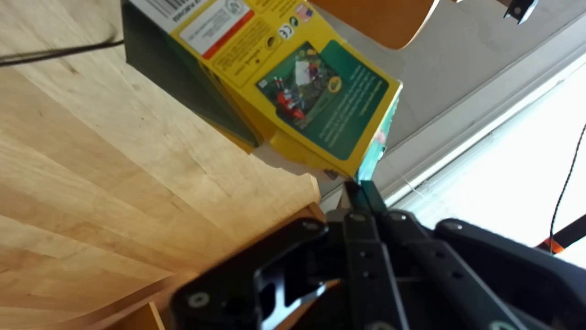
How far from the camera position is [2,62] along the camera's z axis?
0.709 feet

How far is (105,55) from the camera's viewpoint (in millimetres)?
249

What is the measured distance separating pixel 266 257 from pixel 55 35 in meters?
0.223

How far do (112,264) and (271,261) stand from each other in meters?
0.442

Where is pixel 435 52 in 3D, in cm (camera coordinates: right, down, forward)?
(36.2, -29.4, 87.0)

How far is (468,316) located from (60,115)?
30.0 centimetres

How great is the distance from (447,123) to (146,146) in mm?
725

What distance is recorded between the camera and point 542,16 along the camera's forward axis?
34.18 inches

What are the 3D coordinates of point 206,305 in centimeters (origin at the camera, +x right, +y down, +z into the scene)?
(-2.2, 3.5, 8.3)

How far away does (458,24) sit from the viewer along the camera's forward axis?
0.877m

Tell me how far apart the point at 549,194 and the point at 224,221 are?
78.2 cm

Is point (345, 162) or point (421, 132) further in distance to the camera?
point (421, 132)

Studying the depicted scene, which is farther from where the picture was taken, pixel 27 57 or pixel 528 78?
pixel 528 78

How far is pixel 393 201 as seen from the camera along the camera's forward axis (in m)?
0.797

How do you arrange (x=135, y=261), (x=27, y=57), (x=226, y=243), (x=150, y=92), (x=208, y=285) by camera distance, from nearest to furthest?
(x=208, y=285), (x=27, y=57), (x=150, y=92), (x=135, y=261), (x=226, y=243)

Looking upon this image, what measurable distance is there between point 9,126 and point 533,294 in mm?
324

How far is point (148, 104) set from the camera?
0.303m

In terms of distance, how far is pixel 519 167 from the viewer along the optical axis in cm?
82.3

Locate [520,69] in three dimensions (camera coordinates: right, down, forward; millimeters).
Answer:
(566, -243, 845)

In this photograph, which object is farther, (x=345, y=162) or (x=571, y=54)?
(x=571, y=54)

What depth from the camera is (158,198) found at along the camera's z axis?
407mm

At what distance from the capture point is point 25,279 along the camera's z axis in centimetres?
37.6

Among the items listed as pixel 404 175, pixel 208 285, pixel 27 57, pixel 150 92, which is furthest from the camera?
pixel 404 175
